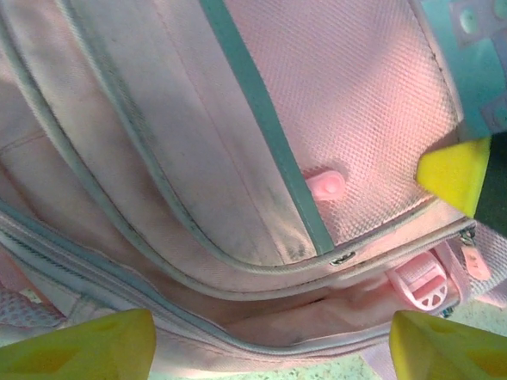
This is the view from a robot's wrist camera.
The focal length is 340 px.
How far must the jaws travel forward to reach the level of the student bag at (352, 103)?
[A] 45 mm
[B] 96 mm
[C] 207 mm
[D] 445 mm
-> [B] 96 mm
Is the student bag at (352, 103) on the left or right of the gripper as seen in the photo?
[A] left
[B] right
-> [B] right
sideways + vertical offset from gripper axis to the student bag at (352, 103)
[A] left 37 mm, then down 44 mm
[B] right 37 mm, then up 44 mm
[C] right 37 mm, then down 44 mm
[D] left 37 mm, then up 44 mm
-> [B] right 37 mm, then up 44 mm
